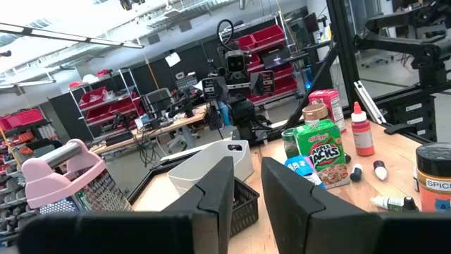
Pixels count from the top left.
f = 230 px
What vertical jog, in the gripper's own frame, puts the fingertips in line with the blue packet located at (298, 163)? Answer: It's 88 mm down in the gripper's frame.
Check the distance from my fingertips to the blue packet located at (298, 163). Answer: Distance is 206 mm.
